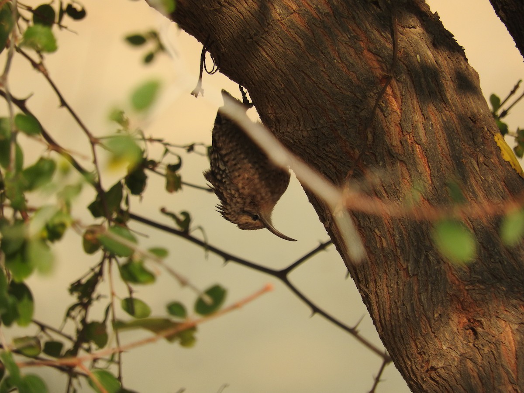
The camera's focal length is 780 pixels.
**Question:** To grasp the bird at column 243, row 176, what opening width is needed? Answer in a sentence.
**Answer:** The bird at column 243, row 176 has a width of 0.060 m.

**Question:** In three-dimensional space, how far apart are the thin branch at column 267, row 272 and the bird at column 243, row 176? Answer in a sentence.
**Answer:** In the real scene, the thin branch at column 267, row 272 and the bird at column 243, row 176 are separated by 0.096 m, point to point.

